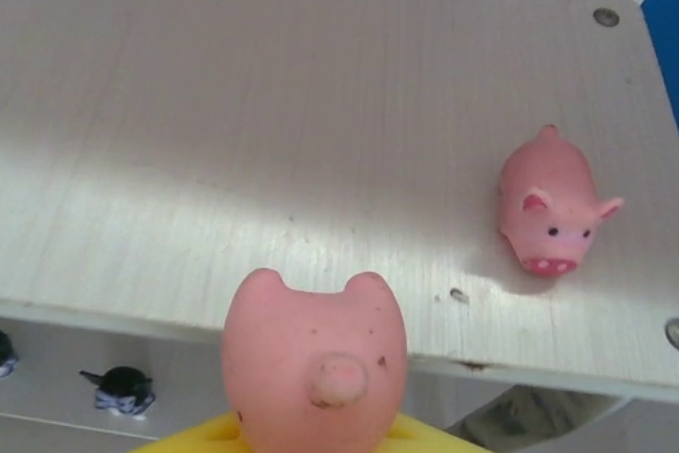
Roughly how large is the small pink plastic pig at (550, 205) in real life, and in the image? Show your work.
Actual size: about 4.0 cm
Opposite edges: (509, 157), (587, 249)
Size in the image = sqrt((587 - 509)^2 + (249 - 157)^2) = 121 px
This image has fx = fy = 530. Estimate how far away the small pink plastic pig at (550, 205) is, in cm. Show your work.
Depth = focal length * actual size / size in the image = 530 * 4.0 / 121 = 17.5 cm
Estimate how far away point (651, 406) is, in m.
0.52
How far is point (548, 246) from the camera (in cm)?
17.1
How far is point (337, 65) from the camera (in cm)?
22.5
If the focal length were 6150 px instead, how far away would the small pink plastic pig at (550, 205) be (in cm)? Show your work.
Depth = focal length * actual size / size in the image = 6150 * 4.0 / 121 = 203.3 cm
